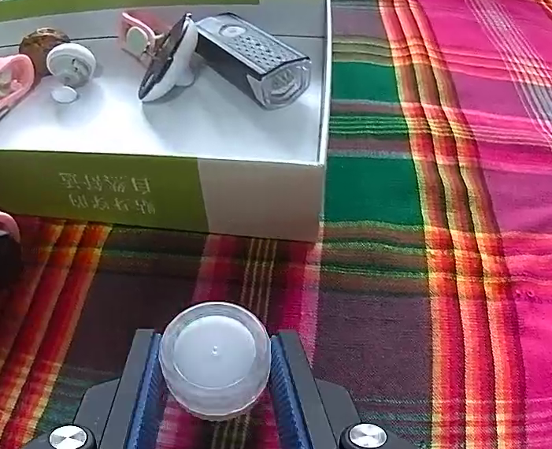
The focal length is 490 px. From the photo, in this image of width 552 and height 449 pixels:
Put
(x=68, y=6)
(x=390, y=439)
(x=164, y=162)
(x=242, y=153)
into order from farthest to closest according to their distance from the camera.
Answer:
(x=68, y=6) → (x=242, y=153) → (x=164, y=162) → (x=390, y=439)

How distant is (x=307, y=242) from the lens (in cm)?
16.5

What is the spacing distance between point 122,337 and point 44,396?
0.102 feet

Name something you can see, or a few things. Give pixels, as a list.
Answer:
- clear round capsule [215,359]

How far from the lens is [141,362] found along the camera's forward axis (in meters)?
0.101

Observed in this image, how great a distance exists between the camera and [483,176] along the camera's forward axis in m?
0.187

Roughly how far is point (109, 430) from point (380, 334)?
3.54 inches

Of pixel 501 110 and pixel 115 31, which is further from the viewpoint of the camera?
pixel 115 31

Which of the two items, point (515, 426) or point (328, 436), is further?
point (515, 426)

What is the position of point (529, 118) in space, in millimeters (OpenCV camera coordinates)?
(128, -51, 214)

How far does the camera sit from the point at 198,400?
0.106 meters

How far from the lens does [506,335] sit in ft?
0.461

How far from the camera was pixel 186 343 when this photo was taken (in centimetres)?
11.3

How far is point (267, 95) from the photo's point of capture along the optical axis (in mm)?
203

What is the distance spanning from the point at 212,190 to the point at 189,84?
9.8 centimetres

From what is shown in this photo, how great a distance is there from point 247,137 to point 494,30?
195 millimetres

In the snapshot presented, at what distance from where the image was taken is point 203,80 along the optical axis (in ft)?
0.753

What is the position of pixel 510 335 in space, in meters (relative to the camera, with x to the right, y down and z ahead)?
(0.076, 0.035, 0.141)
